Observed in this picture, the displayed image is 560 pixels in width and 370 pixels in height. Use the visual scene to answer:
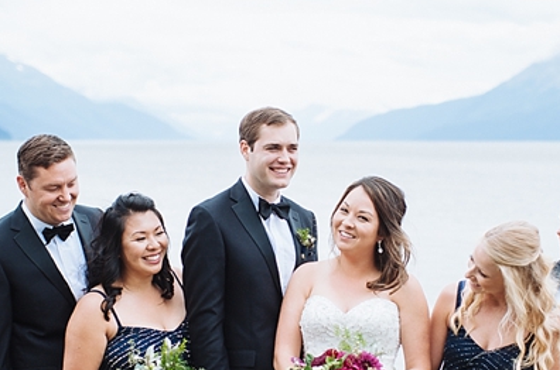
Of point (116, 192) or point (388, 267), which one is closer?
point (388, 267)

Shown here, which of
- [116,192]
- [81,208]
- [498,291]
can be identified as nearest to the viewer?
[498,291]

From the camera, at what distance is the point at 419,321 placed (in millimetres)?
4707

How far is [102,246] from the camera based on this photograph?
4.74 metres

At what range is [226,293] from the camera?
4.98m

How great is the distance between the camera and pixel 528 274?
4290mm

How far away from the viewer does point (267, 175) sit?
198 inches

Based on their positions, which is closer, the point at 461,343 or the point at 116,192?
the point at 461,343

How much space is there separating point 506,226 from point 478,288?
1.26ft

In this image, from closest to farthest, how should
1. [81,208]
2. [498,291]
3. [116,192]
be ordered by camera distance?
[498,291] → [81,208] → [116,192]

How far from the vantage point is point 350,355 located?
411 cm

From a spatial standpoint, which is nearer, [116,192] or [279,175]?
[279,175]

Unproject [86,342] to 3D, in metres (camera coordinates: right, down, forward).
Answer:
(-1.08, 0.88, 4.47)

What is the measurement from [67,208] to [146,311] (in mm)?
829

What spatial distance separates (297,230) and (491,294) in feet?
4.43

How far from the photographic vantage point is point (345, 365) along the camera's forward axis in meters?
4.05

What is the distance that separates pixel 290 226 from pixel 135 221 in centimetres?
105

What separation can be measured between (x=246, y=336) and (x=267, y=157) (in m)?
1.13

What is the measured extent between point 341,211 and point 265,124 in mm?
752

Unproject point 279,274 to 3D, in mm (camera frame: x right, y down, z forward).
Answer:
(-4, 572, 5066)

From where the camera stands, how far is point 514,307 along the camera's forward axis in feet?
13.9

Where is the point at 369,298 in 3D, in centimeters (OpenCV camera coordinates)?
(54, 69, 476)

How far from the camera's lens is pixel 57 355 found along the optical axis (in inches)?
192
